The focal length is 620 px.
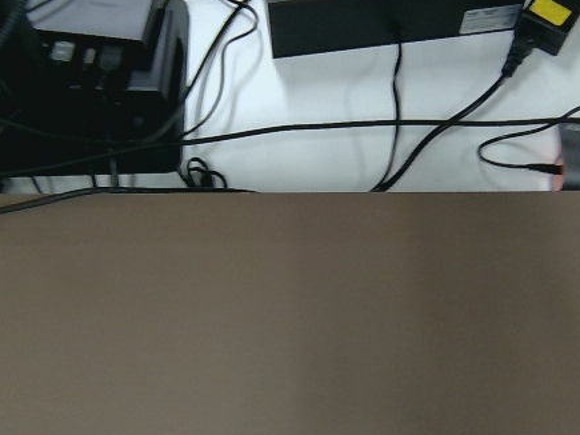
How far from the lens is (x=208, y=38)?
1.896 feet

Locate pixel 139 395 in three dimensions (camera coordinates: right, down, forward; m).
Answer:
(-0.088, 0.104, 0.366)

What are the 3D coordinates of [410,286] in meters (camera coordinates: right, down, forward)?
(0.078, 0.044, 0.398)

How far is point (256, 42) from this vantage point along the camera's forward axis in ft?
1.889

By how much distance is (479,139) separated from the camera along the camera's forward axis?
1.715 ft

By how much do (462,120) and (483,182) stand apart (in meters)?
0.062

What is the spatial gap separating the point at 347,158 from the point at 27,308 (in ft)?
0.855

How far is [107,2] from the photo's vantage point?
511mm

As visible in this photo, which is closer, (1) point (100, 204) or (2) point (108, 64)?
(1) point (100, 204)

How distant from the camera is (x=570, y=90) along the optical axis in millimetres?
561

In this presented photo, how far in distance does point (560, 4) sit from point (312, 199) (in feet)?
1.079

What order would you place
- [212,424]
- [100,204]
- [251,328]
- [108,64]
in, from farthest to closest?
[108,64] > [100,204] > [251,328] > [212,424]

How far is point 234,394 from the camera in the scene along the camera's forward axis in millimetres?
368

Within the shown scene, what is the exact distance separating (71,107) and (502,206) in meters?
0.335

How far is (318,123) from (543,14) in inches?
9.36

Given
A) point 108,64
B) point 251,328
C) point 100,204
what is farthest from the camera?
point 108,64

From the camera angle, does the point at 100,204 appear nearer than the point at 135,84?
Yes

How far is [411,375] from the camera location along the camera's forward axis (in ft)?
1.224

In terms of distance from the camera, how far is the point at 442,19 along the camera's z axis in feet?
1.856

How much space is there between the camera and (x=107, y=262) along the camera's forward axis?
406mm

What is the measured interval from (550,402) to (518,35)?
0.350 m

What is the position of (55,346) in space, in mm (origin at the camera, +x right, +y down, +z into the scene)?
(-141, 77, 378)

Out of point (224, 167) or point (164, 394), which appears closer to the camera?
point (164, 394)
